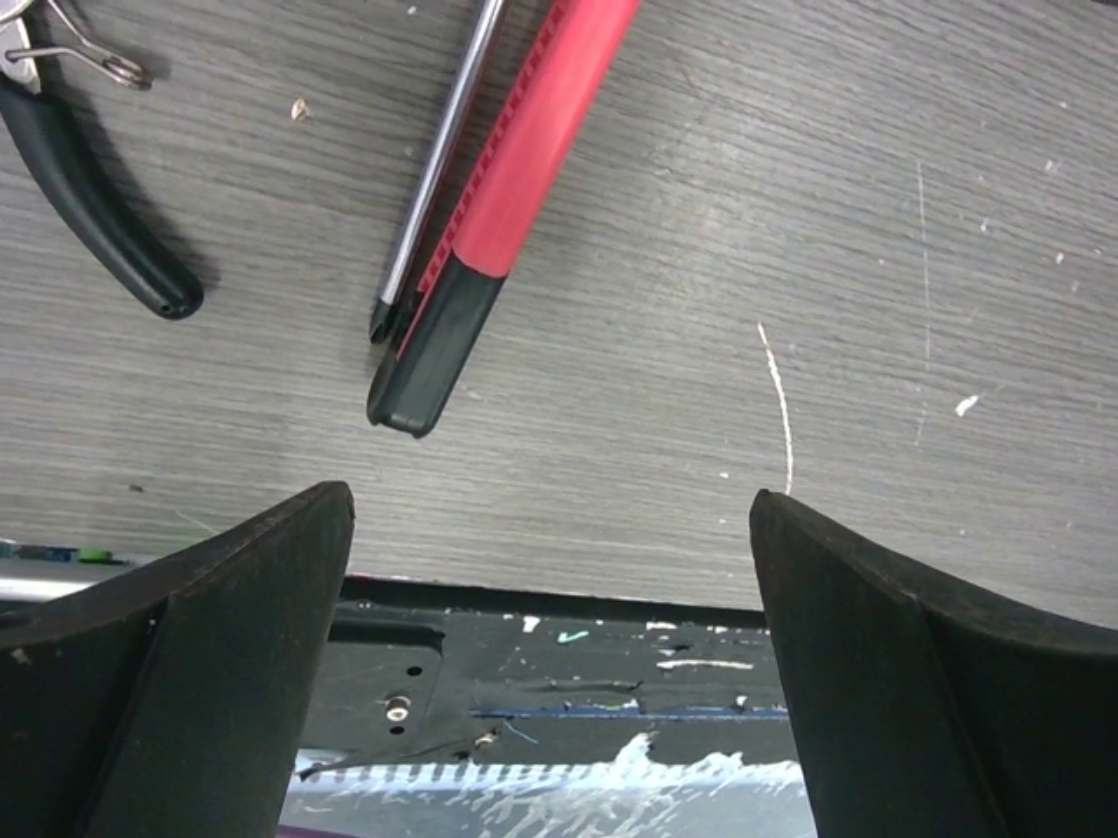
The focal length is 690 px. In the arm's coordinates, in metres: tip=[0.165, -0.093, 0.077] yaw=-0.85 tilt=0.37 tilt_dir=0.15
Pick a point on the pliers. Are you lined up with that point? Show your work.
Pliers: pixel (44, 130)
Spot straight below the gripper: (506, 359)
Offset right in the image ≈ -0.098 m
Offset up in the image ≈ 0.067 m
Image right, in the arm's axes = (cos(yaw), sin(yaw)) = (cos(-0.85), sin(-0.85)) = (0.660, -0.751)
Image up, in the arm's axes = (-sin(yaw), cos(yaw)) = (0.751, 0.660)
Move = offset right × image right + offset up × image up = -0.098 × (0.660, -0.751) + 0.067 × (0.751, 0.660) = (-0.014, 0.118) m
Target = tip + move = (0.165, -0.093) + (-0.014, 0.118) = (0.151, 0.025) m
Length of the move = √((-0.014)² + 0.118²) = 0.119 m
Lined up (within 0.02 m)? 0.119 ≥ 0.02, so no
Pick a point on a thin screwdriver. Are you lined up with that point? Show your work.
Thin screwdriver: pixel (444, 149)
Spot straight below the gripper: (506, 359)
Offset right in the image ≈ -0.014 m
Offset up in the image ≈ 0.061 m
Image right, in the arm's axes = (cos(yaw), sin(yaw)) = (cos(-0.85), sin(-0.85)) = (0.660, -0.751)
Image up, in the arm's axes = (-sin(yaw), cos(yaw)) = (0.751, 0.660)
Move = offset right × image right + offset up × image up = -0.014 × (0.660, -0.751) + 0.061 × (0.751, 0.660) = (0.037, 0.051) m
Target = tip + move = (0.165, -0.093) + (0.037, 0.051) = (0.202, -0.042) m
Length of the move = √(0.037² + 0.051²) = 0.063 m
Lined up (within 0.02 m)? 0.063 ≥ 0.02, so no
